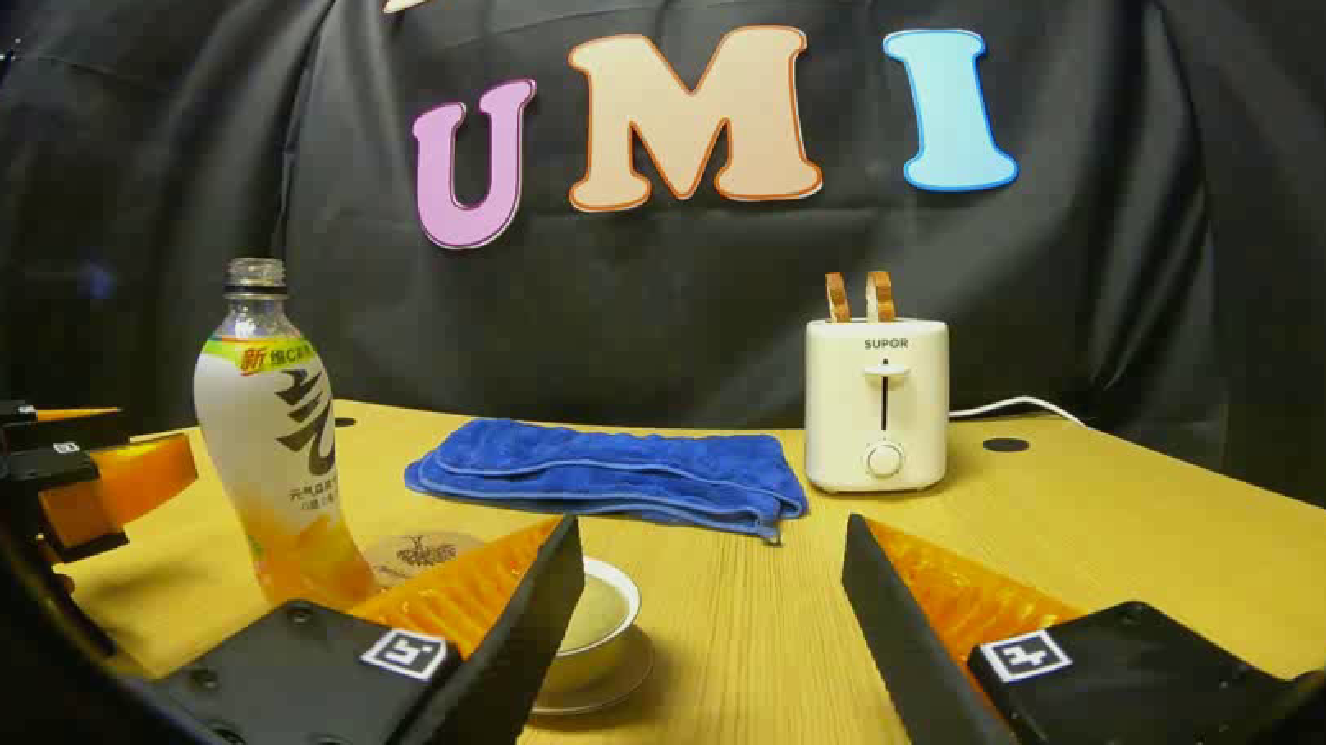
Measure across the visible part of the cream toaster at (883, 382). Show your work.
Physical span ≈ 12.6 cm
Edges: (804, 382), (949, 382)
Span in pixels = 949 − 804 = 145 px
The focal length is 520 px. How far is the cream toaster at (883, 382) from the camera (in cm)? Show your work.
Distance from the camera = focal length × physical span / span in pixels = 520 × 12.6 / 145 = 45.2 cm
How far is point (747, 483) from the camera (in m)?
0.41
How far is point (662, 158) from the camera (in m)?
0.82
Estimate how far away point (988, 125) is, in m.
0.68
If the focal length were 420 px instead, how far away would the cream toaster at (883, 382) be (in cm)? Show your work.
Distance from the camera = focal length × physical span / span in pixels = 420 × 12.6 / 145 = 36.5 cm
